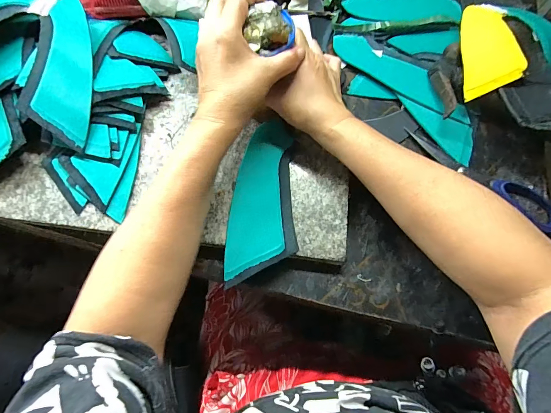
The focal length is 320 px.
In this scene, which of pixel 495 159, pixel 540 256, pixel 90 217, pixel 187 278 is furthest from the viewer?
pixel 495 159

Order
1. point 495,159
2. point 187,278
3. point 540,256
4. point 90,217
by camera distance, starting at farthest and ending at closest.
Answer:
1. point 495,159
2. point 90,217
3. point 187,278
4. point 540,256

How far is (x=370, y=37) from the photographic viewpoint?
44.4 cm

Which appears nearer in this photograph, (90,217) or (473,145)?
(90,217)

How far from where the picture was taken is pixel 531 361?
0.702 ft

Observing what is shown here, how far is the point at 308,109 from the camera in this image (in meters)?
0.32

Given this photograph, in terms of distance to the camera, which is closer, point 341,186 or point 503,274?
point 503,274

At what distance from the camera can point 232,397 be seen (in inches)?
16.55

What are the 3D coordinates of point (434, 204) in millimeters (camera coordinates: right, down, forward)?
(134, -1, 277)

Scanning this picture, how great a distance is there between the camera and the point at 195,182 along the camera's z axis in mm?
280

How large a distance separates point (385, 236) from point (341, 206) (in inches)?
2.43

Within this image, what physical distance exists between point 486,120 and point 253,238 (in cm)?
33.8

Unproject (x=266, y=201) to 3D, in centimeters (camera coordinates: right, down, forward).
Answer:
(-1.0, -0.5, 34.2)

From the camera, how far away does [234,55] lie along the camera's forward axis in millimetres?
283

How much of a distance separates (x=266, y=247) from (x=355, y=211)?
0.11 m

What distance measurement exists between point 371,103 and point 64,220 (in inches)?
15.42

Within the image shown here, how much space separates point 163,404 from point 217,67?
0.43 m

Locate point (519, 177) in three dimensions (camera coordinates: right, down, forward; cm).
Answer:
(29.0, -3.5, 39.3)

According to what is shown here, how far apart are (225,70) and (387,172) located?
174mm

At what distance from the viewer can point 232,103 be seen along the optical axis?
284 millimetres

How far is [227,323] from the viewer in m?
0.50

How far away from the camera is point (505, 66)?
39.4 centimetres

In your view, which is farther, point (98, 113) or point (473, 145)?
point (473, 145)
